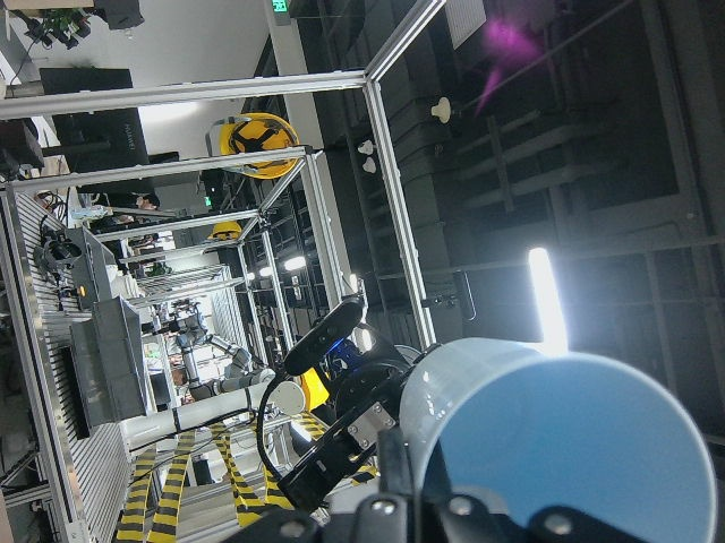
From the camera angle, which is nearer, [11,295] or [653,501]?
[653,501]

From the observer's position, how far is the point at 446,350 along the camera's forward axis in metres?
0.199

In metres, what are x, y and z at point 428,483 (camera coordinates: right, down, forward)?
(0.015, 0.051, 0.127)

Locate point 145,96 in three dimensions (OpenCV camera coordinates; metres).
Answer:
(-0.449, -0.362, 1.071)

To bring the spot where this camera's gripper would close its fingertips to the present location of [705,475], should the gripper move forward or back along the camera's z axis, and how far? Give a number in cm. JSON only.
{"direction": "back", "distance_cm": 2.1}

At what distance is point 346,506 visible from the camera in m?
0.212

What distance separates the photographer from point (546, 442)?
7.58 inches

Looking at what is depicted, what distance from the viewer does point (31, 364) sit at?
1.411m

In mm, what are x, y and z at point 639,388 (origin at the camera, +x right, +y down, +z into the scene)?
(79, 33, 151)

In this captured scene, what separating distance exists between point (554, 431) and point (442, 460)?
73 millimetres

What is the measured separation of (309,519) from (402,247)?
1.154 meters

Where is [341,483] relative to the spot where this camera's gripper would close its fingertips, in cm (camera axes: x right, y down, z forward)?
(-2.8, 8.0, 18.4)

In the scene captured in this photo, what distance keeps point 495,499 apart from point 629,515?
0.042 meters

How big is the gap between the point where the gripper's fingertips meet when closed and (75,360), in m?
1.740

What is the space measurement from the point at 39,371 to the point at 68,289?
0.506m

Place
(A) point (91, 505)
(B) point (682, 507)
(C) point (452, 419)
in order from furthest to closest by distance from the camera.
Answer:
(A) point (91, 505) > (C) point (452, 419) > (B) point (682, 507)

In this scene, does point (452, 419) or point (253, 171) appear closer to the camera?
point (452, 419)

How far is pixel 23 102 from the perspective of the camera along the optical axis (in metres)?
0.990

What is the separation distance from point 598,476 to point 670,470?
0.093 ft

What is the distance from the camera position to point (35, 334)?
143.2 cm

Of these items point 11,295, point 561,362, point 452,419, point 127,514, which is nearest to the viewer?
point 561,362

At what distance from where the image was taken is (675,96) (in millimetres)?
2608

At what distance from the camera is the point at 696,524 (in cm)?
14.2

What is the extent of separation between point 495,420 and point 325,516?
167 millimetres

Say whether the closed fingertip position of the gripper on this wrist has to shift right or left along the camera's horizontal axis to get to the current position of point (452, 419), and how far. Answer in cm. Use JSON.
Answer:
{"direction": "right", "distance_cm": 2.1}

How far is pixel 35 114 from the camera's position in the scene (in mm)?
1008

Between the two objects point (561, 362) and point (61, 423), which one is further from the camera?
point (61, 423)
